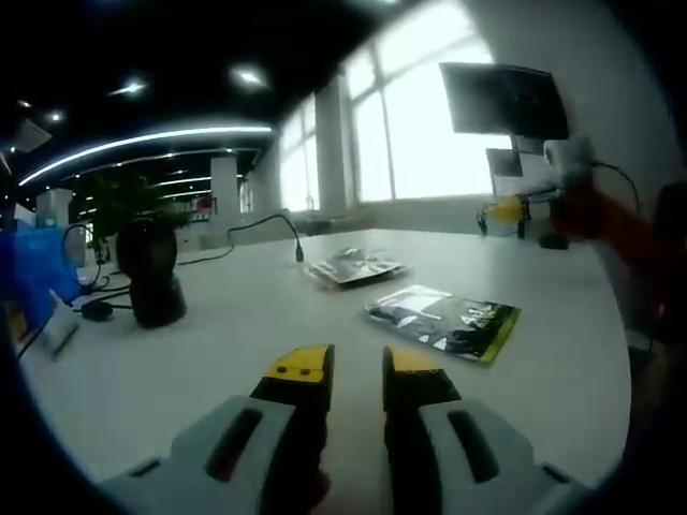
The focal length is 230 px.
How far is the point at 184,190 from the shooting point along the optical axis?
4051 mm

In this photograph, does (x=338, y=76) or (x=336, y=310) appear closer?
(x=336, y=310)

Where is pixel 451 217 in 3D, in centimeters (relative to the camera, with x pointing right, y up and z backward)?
(72.2, 22.5, -150.0)

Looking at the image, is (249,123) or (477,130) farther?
(249,123)

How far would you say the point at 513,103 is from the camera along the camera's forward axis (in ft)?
2.10

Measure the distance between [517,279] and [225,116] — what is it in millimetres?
4321

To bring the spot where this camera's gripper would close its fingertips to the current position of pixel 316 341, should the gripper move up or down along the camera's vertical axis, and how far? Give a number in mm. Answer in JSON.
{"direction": "down", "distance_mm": 35}

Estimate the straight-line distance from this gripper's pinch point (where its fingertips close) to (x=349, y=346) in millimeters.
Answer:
71

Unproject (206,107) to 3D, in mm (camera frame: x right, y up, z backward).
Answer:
(-2266, 2222, -2528)

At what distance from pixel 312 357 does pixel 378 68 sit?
2.44 m

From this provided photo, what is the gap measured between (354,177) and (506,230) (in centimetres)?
170.7

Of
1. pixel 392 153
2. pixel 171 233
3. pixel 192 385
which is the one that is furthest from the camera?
pixel 392 153

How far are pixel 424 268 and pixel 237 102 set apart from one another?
3.83m

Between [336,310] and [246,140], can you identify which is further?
[246,140]

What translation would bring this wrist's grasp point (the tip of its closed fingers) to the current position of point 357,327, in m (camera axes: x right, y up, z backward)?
(0.010, -0.029, -0.094)

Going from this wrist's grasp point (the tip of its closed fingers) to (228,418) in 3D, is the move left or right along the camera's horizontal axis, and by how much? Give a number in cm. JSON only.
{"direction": "left", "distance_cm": 3.7}

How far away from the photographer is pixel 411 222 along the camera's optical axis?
1.83 m

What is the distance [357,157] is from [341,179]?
1.016ft

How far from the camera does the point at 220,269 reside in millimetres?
526

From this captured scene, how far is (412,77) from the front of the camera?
144.2cm

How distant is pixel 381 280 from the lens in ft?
1.20

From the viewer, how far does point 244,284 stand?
1.274ft

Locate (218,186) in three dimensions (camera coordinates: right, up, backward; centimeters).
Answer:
(-311.4, 147.7, -457.3)

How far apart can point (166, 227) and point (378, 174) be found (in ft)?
6.65

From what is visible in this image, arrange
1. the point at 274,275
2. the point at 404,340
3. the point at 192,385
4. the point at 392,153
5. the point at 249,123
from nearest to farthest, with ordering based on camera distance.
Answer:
the point at 192,385 < the point at 404,340 < the point at 274,275 < the point at 392,153 < the point at 249,123

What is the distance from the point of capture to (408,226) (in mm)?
1870

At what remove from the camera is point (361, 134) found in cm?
214.7
